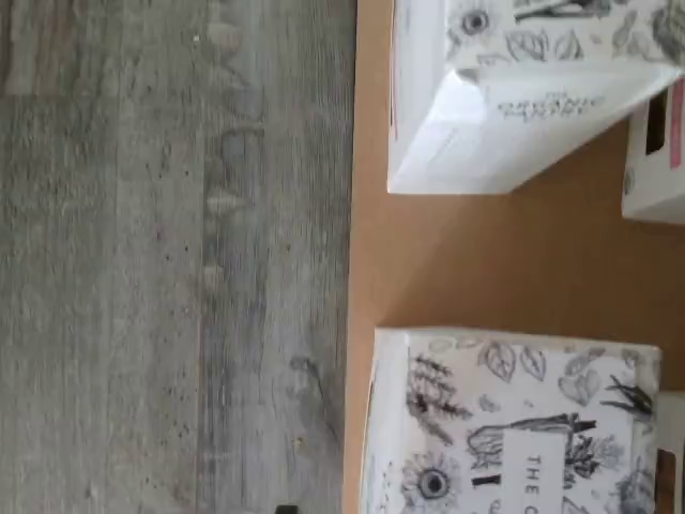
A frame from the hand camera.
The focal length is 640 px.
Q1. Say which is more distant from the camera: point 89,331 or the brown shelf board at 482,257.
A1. point 89,331

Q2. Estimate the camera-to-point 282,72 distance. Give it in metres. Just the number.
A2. 0.421

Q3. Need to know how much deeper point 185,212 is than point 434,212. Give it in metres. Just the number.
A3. 0.066

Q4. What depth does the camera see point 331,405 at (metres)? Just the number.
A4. 0.409

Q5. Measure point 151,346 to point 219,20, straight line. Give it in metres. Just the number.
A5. 0.213

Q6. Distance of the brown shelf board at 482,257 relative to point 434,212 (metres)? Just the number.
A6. 0.035

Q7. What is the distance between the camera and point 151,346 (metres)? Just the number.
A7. 0.405

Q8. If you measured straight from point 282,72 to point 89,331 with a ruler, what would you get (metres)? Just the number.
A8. 0.205

